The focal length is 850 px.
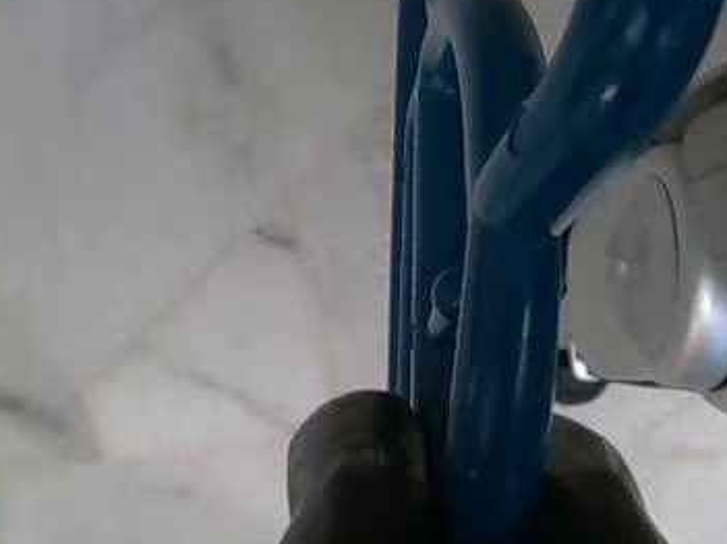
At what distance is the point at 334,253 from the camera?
619 mm

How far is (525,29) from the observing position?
8.6cm

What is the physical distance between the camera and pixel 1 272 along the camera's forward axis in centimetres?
64.5

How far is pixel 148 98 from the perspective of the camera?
2.002ft

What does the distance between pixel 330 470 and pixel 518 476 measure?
1.7cm

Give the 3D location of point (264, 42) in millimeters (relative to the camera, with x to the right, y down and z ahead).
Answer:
(-69, -159, 597)

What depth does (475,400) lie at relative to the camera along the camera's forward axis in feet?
0.227

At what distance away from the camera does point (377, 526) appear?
67mm

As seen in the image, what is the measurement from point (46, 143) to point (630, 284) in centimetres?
47.5

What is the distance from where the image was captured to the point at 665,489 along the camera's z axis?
636mm

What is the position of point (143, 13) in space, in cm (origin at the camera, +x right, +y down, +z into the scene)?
(-15.3, -18.0, 60.1)

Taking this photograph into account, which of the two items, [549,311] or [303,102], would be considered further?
[303,102]

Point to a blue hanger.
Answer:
(506, 292)

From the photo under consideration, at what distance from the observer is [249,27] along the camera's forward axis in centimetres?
59.6

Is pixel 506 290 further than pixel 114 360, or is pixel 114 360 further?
pixel 114 360

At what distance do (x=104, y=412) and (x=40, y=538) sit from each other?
130mm

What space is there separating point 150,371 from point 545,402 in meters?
0.610
